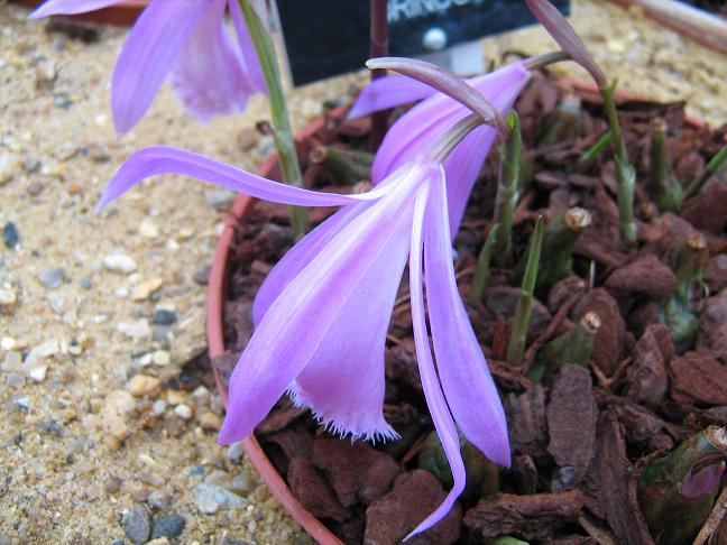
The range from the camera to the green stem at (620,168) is 9.1 in.
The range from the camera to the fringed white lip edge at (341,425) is 7.5 in.
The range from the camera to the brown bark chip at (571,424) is 8.3 in.
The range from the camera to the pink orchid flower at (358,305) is 7.1 in.
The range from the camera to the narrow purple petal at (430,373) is 7.0 in.
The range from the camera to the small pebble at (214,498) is 9.0 in.
